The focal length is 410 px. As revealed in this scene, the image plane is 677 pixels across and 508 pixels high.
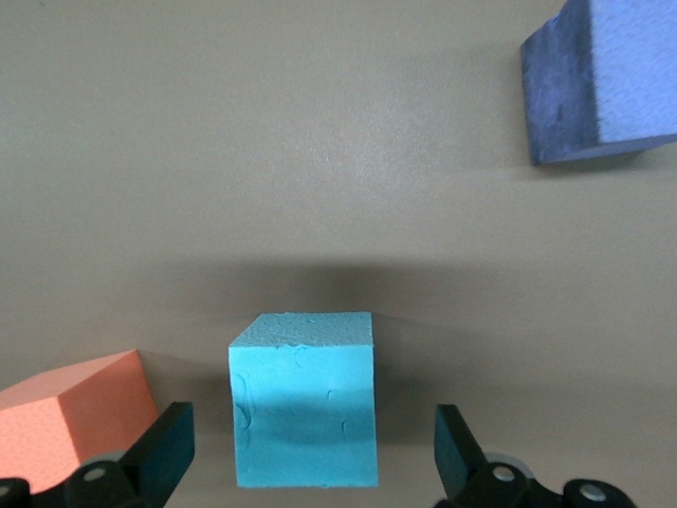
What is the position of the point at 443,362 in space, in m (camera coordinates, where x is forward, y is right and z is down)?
(0.219, 0.055, 0.056)

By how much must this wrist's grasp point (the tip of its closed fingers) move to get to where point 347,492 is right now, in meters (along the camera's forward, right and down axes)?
(0.065, 0.014, 0.070)

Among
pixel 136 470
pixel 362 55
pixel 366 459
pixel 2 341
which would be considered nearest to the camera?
pixel 136 470

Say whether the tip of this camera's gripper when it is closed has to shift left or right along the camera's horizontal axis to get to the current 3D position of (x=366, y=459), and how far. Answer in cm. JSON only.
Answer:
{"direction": "right", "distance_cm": 2.0}

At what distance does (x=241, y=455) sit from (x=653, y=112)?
0.20 metres

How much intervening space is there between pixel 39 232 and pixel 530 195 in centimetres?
26.1

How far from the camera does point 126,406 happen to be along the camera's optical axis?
0.669ft

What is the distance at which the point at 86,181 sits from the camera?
0.22 m

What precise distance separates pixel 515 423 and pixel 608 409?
50 millimetres

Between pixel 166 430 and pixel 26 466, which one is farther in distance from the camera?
pixel 26 466

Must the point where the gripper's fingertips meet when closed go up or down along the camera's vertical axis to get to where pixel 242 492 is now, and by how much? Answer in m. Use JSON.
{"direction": "down", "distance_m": 0.071}

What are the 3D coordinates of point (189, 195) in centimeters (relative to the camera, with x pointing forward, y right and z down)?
(21.5, -8.0, -3.3)

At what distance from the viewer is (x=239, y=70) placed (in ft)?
0.68

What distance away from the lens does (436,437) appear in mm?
145

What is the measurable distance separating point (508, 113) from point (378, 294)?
0.370 ft

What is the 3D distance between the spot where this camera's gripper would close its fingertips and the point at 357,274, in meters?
0.08

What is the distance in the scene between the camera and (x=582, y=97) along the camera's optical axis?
15.7 cm

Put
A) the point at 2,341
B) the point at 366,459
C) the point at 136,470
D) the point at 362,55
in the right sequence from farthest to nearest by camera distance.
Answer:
the point at 2,341, the point at 362,55, the point at 366,459, the point at 136,470

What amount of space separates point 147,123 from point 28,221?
0.09 metres

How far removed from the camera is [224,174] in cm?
21.3

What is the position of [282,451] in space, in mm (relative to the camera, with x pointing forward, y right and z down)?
(163, -24, 77)

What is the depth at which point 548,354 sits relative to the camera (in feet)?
0.71

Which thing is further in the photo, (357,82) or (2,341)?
(2,341)

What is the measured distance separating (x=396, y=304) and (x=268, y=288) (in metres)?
0.07

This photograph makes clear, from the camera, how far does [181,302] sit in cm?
22.1

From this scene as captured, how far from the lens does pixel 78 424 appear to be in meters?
0.17
